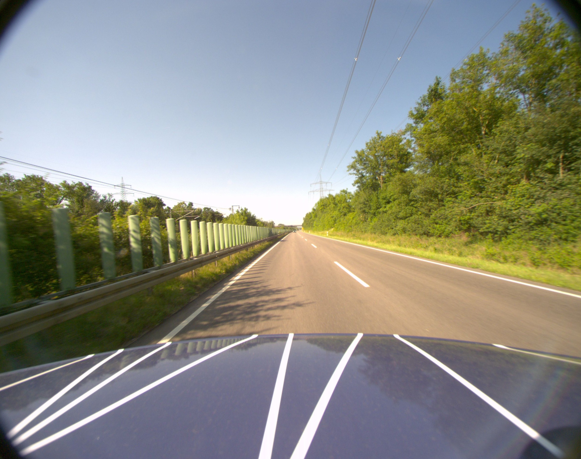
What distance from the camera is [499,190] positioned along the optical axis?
35.0ft

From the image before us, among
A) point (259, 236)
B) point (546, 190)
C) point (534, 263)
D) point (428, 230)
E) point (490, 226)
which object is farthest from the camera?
point (259, 236)

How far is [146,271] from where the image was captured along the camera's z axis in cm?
787

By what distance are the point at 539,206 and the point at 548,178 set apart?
1091mm

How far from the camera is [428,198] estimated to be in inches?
586

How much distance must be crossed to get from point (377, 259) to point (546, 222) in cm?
623

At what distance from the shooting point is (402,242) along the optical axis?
53.3 ft

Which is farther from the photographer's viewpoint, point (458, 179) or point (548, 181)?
point (458, 179)

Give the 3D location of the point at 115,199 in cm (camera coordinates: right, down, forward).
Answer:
(-3702, -681, 4301)

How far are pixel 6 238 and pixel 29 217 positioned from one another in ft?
3.45

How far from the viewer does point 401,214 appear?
18493mm

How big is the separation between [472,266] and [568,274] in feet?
6.95

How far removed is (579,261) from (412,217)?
1130 cm

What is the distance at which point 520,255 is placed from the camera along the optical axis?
8025 mm

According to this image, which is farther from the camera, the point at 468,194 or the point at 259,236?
the point at 259,236

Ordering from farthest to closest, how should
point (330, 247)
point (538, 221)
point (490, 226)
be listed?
point (330, 247), point (490, 226), point (538, 221)

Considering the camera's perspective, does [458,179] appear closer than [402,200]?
Yes

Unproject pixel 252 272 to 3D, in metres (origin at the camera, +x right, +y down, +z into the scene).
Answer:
(-1.58, 1.65, 8.22)

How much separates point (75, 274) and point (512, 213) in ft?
51.4

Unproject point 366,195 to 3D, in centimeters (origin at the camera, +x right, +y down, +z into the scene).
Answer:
(1015, -482, 2752)

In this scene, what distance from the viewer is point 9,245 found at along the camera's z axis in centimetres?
404

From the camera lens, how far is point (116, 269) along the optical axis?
6.09 metres

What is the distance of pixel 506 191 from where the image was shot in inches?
391
